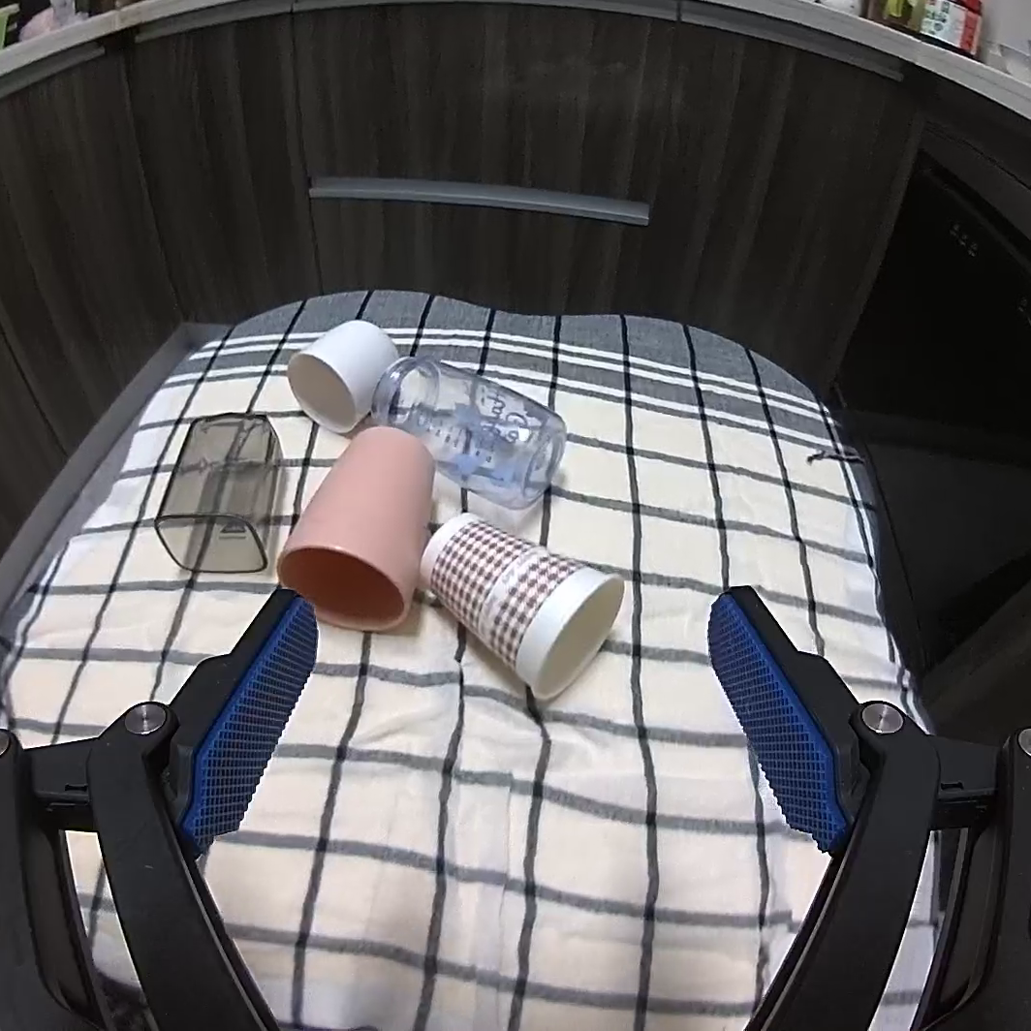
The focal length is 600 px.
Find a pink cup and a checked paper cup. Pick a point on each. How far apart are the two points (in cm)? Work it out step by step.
Pink cup: pixel (359, 533), depth ~ 29.1 cm
Checked paper cup: pixel (518, 596), depth ~ 27.9 cm
Difference across the image ~ 8.5 cm
Depth difference = 29.1 - 27.9 = 1.2 cm
Distance = sqrt(difference across the image**2 + depth difference**2) = sqrt(8.5**2 + 1.2**2) = 8.6 cm
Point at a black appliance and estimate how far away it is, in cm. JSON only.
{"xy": [1017, 363], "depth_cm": 47.6}
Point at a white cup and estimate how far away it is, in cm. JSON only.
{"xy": [339, 373], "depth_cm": 39.6}
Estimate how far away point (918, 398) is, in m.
0.706
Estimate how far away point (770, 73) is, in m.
0.703
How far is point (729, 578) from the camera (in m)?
0.358
